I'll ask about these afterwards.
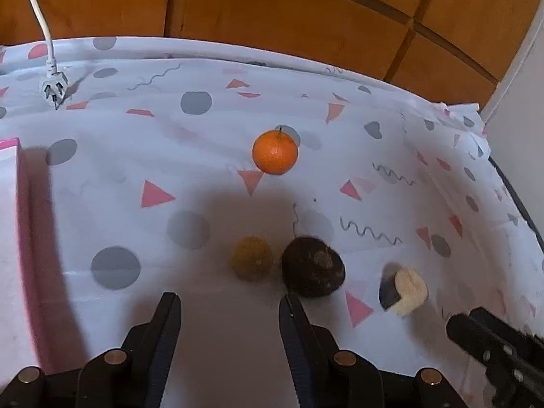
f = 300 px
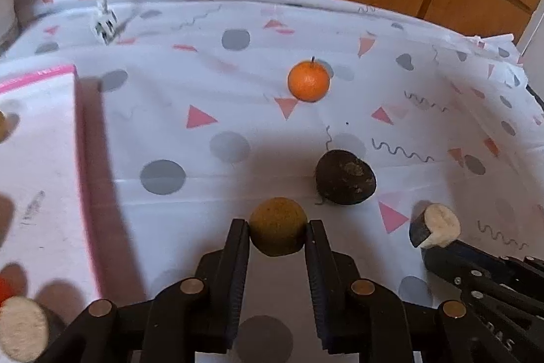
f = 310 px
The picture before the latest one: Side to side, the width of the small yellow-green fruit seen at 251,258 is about 27 mm.
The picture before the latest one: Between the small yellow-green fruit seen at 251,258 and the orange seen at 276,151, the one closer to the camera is the small yellow-green fruit.
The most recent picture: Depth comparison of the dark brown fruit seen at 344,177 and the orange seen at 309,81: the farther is the orange.
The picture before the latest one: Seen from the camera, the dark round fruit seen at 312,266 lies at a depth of 182 mm.
